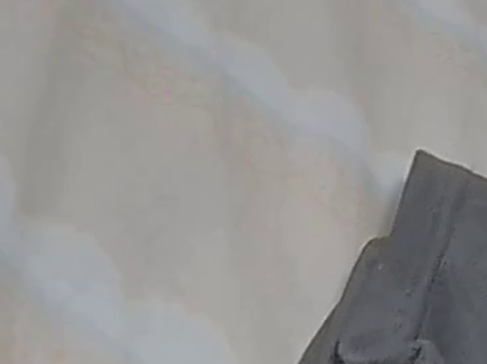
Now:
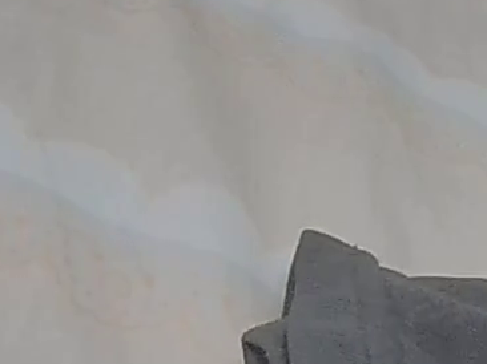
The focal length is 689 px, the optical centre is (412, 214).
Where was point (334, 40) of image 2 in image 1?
[447, 20]
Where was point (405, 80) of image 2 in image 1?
out of view
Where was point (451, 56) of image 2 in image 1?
out of view
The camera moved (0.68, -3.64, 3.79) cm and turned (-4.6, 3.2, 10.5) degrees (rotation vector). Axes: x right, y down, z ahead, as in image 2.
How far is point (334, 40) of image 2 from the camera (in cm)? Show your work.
Match in image 1: (447, 20)
Lens distortion: small
Corrected for the turn = (447, 20) rotated by (4.6, -3.2, -10.5) degrees = (367, -41)
Shift in y = -41 − 40 = -81 px
Pixels from centre = -41 − 214 = -255 px
Depth = (focal length × move down − pixels from centre × move ahead) / shift = (689 × (-3.64) − (-255) × 3.79) / (-81) = (-2507.96 − (-966.45)) / (-81) = -1541.51 / (-81) = 19.0 cm
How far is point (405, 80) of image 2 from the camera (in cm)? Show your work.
Match in image 1: out of view, so can't triangulate
Depth ≈ 18.9 cm
